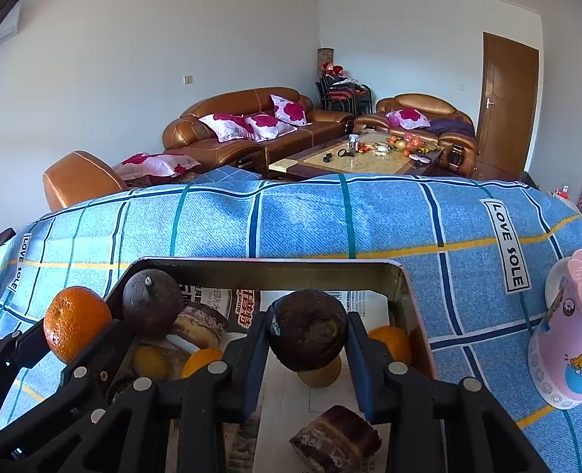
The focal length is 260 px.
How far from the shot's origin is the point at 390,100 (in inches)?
121.81

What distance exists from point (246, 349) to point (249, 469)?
3.07 inches

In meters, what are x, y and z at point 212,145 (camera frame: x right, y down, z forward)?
(-0.620, -0.713, 1.851)

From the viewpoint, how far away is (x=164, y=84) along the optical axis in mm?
1933

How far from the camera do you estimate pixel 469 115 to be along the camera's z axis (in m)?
2.779

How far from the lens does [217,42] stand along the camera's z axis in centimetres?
215.5

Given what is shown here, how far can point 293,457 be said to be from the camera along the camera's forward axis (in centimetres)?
9.6

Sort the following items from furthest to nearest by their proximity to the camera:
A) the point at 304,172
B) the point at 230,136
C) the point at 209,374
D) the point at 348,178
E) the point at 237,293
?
the point at 230,136
the point at 304,172
the point at 348,178
the point at 237,293
the point at 209,374

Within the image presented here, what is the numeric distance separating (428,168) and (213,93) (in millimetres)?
2302

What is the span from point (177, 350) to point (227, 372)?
102 millimetres

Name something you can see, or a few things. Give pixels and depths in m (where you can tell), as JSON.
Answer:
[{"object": "blue checked cloth", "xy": [343, 220], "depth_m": 0.208}, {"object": "dark brown round fruit", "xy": [308, 334], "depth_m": 0.101}, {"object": "metal tray", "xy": [401, 287], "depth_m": 0.150}, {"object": "pink cartoon cup", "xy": [580, 332]}]

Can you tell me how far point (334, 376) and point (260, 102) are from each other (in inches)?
117.84

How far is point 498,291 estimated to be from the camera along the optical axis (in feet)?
0.526

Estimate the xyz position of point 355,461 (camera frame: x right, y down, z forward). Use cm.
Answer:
(2.6, 9.4, 7.4)

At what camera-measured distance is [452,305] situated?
167 millimetres

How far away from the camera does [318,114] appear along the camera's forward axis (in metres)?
3.057

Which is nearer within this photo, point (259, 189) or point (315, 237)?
point (315, 237)

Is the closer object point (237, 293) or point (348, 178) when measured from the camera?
point (237, 293)
